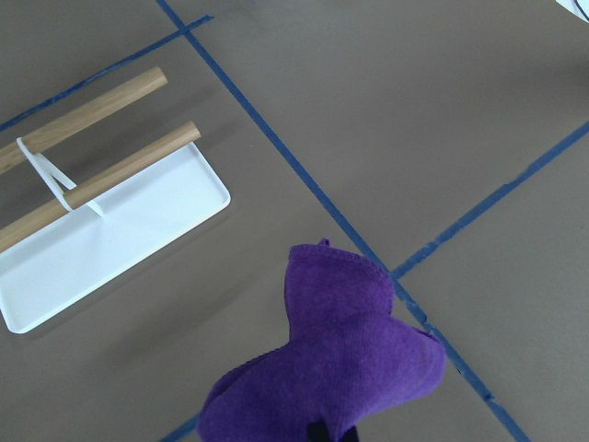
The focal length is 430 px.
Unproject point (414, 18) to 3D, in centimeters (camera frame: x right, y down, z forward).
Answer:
(15.0, -25.3, 53.6)

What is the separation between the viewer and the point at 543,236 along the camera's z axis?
0.419 meters

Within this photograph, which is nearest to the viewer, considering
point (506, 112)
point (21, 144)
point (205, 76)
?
point (21, 144)

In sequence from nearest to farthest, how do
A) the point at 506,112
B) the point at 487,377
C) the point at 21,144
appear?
the point at 21,144 < the point at 487,377 < the point at 506,112

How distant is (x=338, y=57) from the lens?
0.518 meters

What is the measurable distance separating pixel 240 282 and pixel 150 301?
8.9cm

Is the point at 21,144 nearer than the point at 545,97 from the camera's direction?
Yes

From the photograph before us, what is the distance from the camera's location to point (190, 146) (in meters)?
0.477

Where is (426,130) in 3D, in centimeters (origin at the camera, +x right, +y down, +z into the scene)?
(14.5, -9.9, 47.2)

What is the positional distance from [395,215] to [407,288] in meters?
0.077

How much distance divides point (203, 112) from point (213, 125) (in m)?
0.023

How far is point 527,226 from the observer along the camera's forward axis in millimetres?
424

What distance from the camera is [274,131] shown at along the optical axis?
48.1 cm

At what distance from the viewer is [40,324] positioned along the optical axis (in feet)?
1.341

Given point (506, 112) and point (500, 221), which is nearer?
point (500, 221)

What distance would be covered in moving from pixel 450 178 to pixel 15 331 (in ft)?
1.504

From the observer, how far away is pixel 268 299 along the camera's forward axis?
408mm

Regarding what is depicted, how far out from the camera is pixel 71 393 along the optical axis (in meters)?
0.383

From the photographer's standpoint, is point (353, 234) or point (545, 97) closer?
point (353, 234)

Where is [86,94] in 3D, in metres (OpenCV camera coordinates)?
(-0.253, -0.152, 0.516)

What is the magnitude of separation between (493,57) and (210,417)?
511mm

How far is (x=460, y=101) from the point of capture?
485mm

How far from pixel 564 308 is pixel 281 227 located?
27.6 cm
